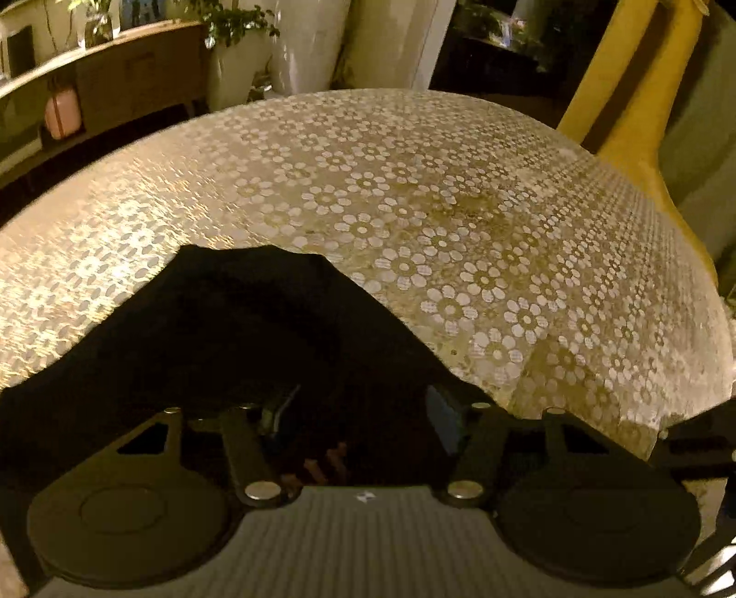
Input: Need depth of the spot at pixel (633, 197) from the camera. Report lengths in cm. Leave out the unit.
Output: 50.3
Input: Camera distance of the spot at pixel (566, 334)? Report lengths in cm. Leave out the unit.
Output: 23.4
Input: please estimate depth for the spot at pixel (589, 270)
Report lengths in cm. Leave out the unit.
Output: 29.4
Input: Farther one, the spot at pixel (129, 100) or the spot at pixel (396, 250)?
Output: spot at pixel (129, 100)
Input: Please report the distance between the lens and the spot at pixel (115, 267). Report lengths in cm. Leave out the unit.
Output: 19.0
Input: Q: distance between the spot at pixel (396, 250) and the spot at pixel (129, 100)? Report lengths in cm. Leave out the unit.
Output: 126.1
